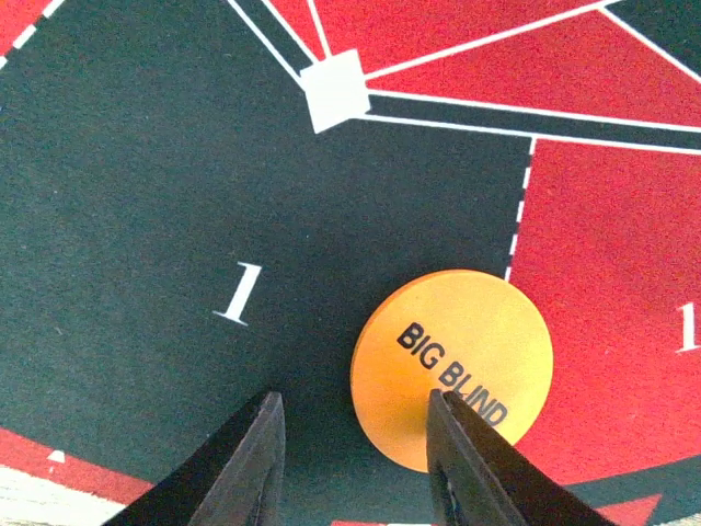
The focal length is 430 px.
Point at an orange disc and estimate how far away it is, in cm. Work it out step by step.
Pixel: (461, 331)
Endpoints: (353, 397), (548, 334)
Size in the image = sqrt((548 - 353)**2 + (397 - 334)**2) = 205 px
Actual size ~ 4.8 cm
Distance from the camera = focal length * actual size / size in the image = 430 * 4.8 / 205 = 10.1 cm
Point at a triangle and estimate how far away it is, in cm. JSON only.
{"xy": [581, 65], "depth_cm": 9.3}
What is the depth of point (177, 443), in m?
0.093
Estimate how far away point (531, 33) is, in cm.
9.0
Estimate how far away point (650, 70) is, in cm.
9.6
